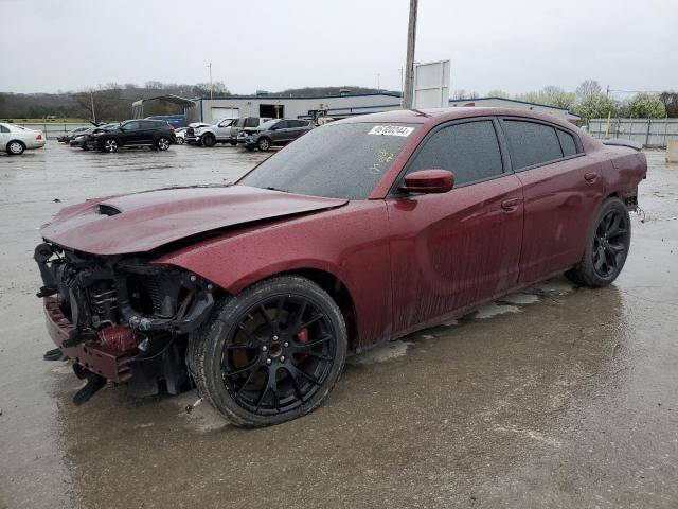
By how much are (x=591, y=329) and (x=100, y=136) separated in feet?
91.0

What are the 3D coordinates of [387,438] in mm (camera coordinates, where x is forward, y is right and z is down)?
(2711, 233, 889)

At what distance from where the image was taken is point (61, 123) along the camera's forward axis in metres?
58.7

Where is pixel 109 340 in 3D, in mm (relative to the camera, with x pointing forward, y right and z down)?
(2572, -1053, 396)

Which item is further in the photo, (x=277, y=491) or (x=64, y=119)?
(x=64, y=119)

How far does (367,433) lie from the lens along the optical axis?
276 cm

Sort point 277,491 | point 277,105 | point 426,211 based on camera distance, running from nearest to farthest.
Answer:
1. point 277,491
2. point 426,211
3. point 277,105

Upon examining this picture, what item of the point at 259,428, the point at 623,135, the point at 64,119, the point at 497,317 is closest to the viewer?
the point at 259,428

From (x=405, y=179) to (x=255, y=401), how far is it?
57.9 inches

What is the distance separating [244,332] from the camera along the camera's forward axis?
2707 mm

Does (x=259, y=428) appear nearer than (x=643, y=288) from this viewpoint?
Yes

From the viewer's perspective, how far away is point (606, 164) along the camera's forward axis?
4770 mm

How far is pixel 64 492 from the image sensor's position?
7.78ft

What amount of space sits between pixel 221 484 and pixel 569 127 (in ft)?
12.9

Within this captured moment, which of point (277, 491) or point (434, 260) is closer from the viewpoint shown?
point (277, 491)

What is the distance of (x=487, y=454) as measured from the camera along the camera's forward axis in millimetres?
2570

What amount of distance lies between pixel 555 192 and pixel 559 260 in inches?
22.6

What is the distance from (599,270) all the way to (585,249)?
0.36m

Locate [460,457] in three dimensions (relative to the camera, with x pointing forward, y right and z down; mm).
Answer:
(2553, 552, 924)

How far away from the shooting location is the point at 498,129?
406cm

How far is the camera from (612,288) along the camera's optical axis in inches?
198

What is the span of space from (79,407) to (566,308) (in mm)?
3583

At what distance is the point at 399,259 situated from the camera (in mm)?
3205
